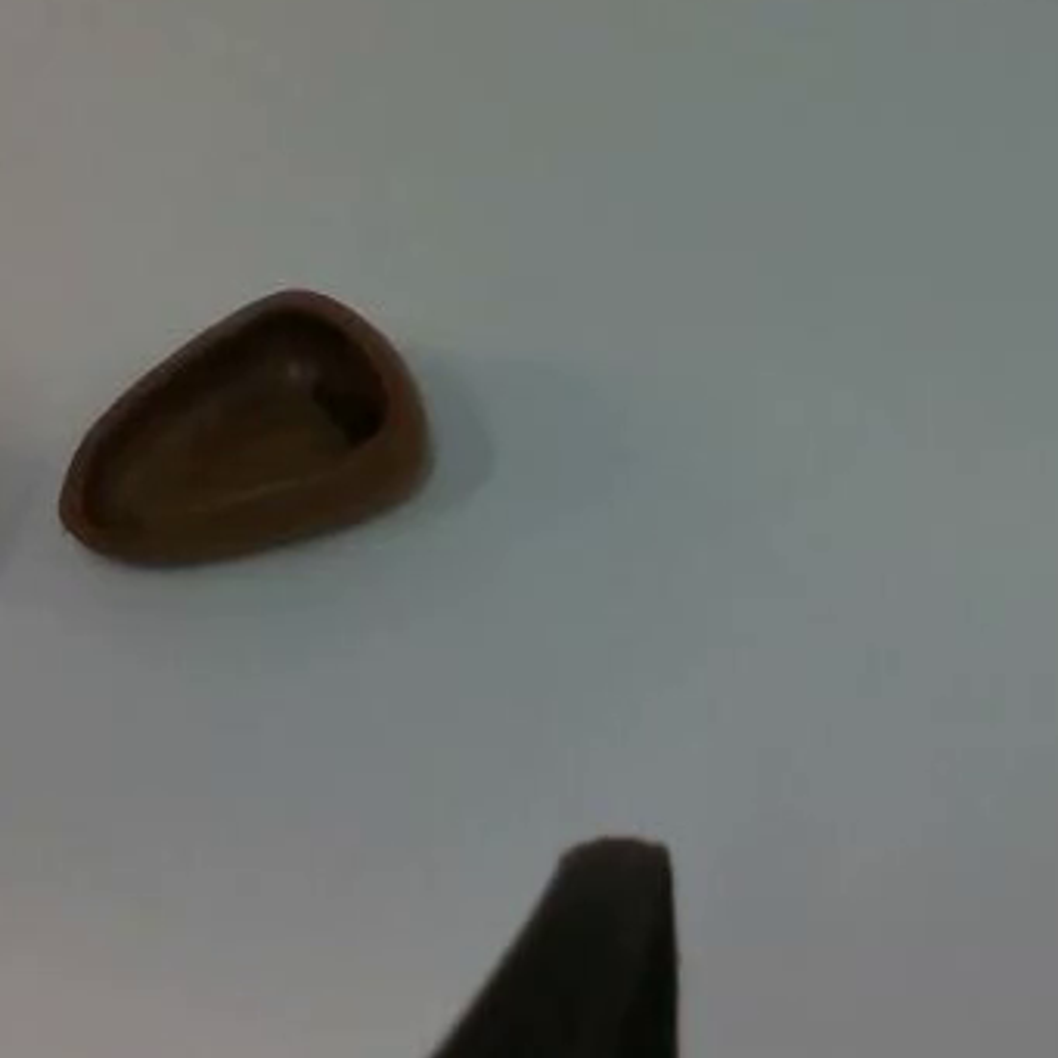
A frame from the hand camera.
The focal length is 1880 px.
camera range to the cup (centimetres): 51.5
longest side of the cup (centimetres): 9.5
